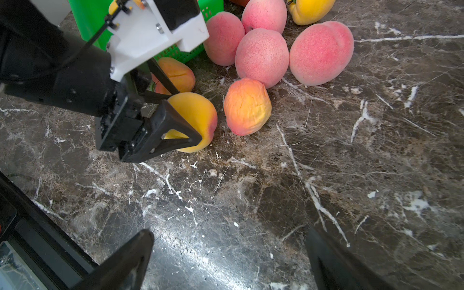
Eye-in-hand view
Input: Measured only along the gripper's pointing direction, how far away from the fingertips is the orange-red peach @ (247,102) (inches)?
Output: 5.9 in
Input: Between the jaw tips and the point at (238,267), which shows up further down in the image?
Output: the point at (238,267)
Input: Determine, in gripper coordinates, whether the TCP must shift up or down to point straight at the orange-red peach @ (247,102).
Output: up
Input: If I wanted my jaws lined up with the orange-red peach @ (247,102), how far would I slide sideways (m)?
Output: right by 0.019 m
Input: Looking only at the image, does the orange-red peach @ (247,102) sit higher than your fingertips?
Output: yes
